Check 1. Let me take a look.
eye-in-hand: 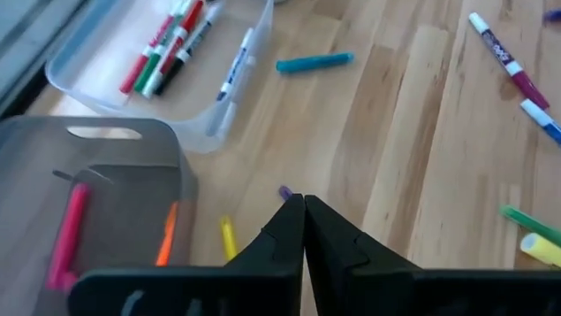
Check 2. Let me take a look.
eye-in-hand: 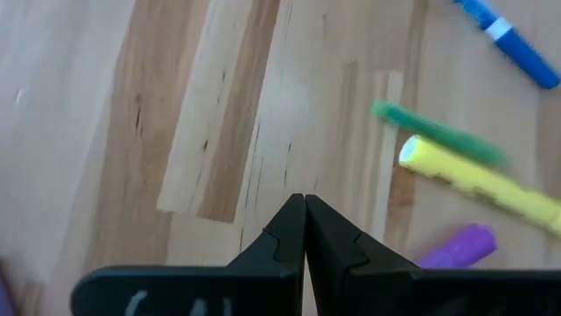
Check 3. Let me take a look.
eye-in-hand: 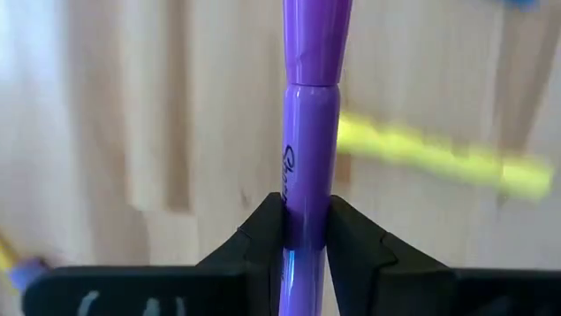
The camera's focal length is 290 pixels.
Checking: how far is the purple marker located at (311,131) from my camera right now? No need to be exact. around 8 centimeters
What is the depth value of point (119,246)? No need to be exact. around 20 centimeters
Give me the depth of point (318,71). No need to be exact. around 7 centimeters
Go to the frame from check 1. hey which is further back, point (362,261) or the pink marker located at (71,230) the pink marker located at (71,230)
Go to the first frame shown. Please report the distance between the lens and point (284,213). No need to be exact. around 9 centimeters
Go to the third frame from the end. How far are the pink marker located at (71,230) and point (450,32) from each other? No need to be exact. around 45 centimeters
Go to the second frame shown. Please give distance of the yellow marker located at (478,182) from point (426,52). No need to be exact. around 9 centimeters
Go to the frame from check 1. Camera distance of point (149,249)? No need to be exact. around 25 centimeters
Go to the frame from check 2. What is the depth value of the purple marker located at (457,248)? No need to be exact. around 15 centimeters
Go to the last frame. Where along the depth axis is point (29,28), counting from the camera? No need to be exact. around 19 centimeters
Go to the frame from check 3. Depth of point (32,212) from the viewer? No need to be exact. around 21 centimeters
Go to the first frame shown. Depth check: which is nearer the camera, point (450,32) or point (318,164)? point (318,164)
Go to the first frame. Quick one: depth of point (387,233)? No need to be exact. around 25 centimeters
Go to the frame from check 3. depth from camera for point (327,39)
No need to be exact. around 7 centimeters
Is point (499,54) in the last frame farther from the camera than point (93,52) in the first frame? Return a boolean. false
